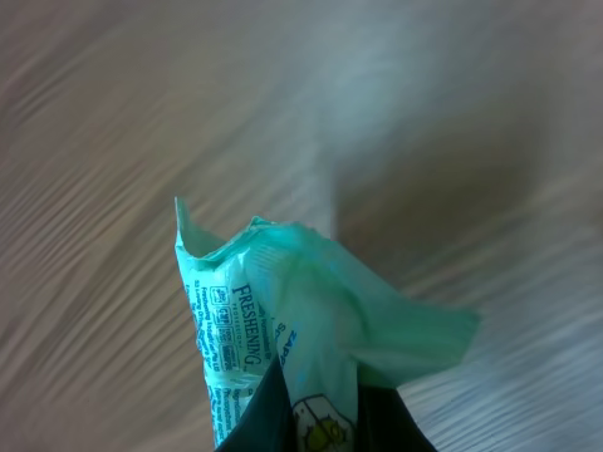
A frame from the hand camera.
Q: What's the depth to the point at column 349, row 155, in centimetres?
A: 20.8
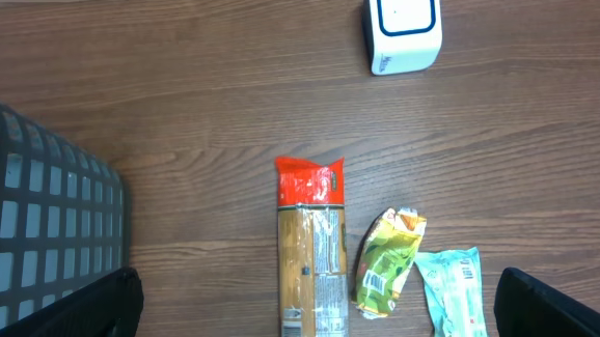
Q: What's the depth to the point at column 482, row 334, in centimetres?
A: 38.8
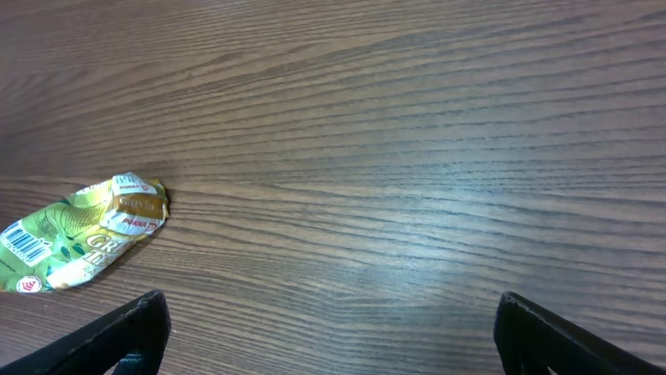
Q: What's the depth to the point at column 79, row 284, in centimetres?
A: 29.4
